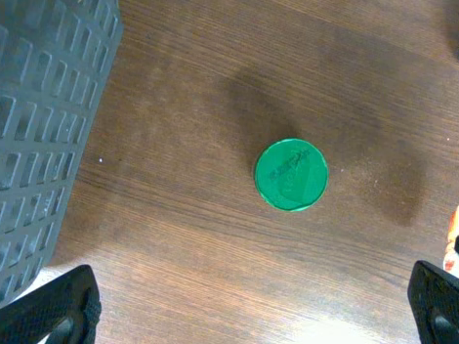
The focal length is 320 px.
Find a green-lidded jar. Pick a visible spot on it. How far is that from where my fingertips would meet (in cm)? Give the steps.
Where the fingertips would meet: pixel (252, 281), depth ≈ 9.5 cm
Green-lidded jar: pixel (290, 167), depth ≈ 28.6 cm
Forward = object depth − fingertip depth = 28.6 − 9.5 = 19.1 cm
Right of the fingertips ≈ 3.2 cm
Down from the fingertips ≈ -3.5 cm
Distance = √(forward² + right² + down²) = √(19.1² + 3.2² + (-3.5)²) = 19.7 cm
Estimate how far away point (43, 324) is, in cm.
7.3
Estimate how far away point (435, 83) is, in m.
0.37
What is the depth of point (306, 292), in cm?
37.0
